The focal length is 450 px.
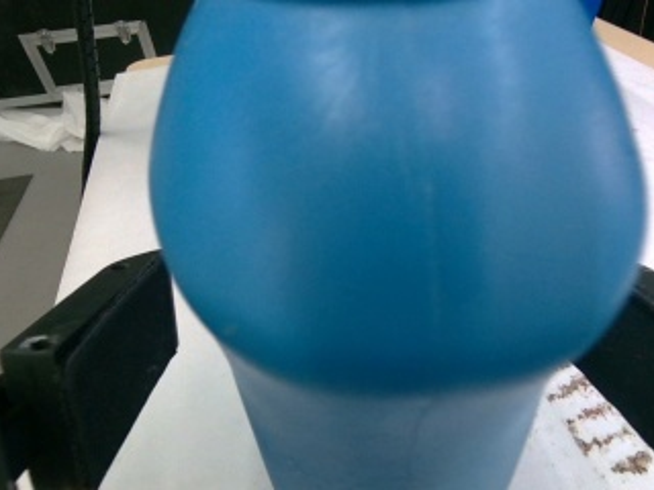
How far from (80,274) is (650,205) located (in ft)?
1.15

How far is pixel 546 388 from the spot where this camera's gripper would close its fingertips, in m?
0.13

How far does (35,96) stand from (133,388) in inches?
80.04

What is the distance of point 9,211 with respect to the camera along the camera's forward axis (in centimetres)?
139.1

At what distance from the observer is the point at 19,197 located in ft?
4.73

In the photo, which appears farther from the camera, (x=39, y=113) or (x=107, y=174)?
(x=39, y=113)

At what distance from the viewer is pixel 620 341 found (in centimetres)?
7.7

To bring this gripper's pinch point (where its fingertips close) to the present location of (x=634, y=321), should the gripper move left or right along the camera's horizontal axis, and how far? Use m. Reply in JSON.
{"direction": "right", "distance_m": 0.043}

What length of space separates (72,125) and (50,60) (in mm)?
243

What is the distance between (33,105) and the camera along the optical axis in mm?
1718

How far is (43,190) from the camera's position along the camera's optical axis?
145.9 centimetres

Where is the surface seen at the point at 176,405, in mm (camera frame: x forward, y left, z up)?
(197, 67, -71)

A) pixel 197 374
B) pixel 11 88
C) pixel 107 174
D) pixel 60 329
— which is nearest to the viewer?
pixel 60 329

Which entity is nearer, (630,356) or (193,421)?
(630,356)

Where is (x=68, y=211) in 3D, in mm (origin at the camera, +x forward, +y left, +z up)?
(1379, 807, 106)

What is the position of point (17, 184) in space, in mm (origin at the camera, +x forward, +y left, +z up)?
(1491, 1048, 205)

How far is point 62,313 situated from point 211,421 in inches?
5.36

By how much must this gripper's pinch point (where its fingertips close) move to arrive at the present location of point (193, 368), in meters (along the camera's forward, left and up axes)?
(0.097, 0.072, -0.052)

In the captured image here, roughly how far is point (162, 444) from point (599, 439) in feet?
0.58

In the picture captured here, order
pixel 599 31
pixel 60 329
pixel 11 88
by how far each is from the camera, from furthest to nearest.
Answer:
1. pixel 11 88
2. pixel 599 31
3. pixel 60 329

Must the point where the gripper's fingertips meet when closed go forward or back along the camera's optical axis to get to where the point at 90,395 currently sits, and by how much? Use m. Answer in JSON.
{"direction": "back", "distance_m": 0.047}

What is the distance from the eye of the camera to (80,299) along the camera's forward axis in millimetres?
76

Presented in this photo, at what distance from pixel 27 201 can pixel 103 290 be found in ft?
5.40

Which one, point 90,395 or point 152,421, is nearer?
point 90,395

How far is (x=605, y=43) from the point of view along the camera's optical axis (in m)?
0.48

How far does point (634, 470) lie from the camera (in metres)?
0.17

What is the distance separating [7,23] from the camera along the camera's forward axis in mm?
1538
